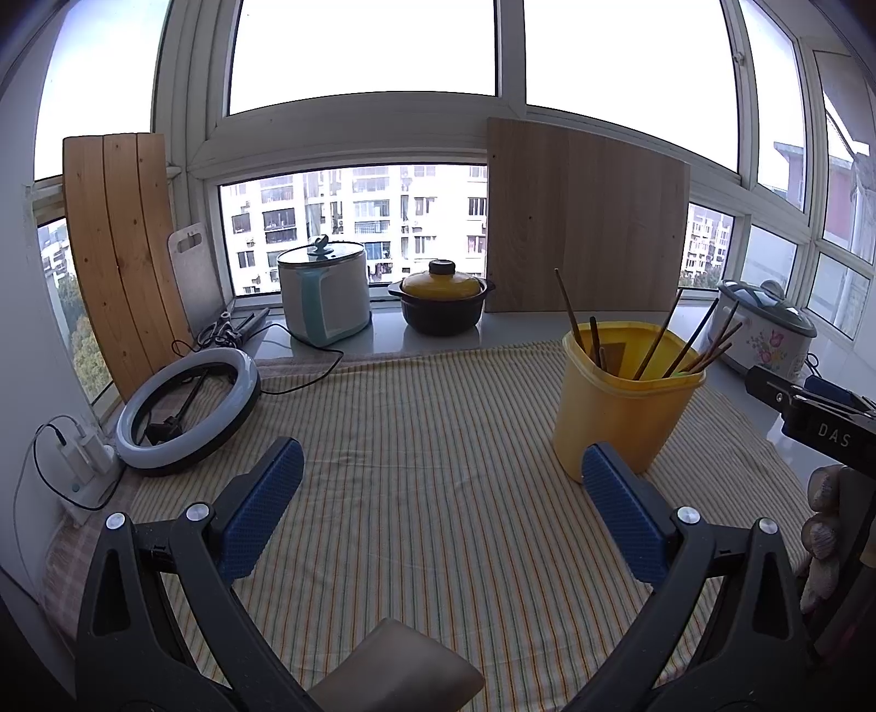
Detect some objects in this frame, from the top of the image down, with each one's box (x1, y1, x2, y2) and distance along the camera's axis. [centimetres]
wooden plank panel: [487, 119, 690, 312], 64.8 cm
grey cutting board: [168, 223, 224, 336], 57.0 cm
white electric kettle: [277, 236, 371, 347], 51.7 cm
black pot with yellow lid: [388, 260, 494, 336], 56.6 cm
yellow plastic bucket: [552, 321, 706, 481], 25.4 cm
white ring light: [116, 347, 261, 475], 29.1 cm

